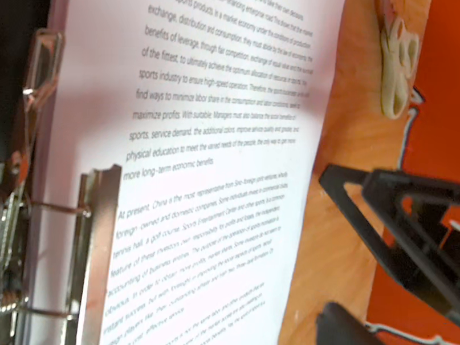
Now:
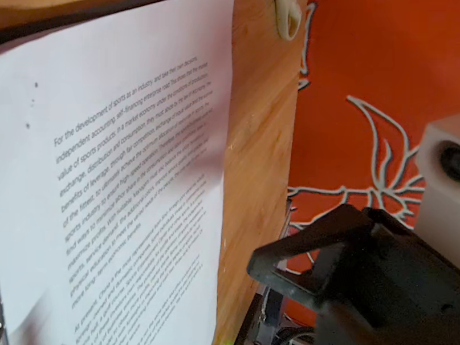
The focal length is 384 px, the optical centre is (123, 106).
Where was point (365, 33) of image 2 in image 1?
out of view
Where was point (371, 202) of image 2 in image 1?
out of view
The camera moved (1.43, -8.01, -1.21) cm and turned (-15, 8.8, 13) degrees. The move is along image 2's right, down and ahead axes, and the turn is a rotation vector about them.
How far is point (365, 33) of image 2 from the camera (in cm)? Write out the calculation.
Match in image 1: out of view, so can't triangulate
Depth ≈ 57.1 cm
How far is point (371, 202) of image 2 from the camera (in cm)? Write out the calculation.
Match in image 1: out of view, so can't triangulate
Depth ≈ 65.3 cm
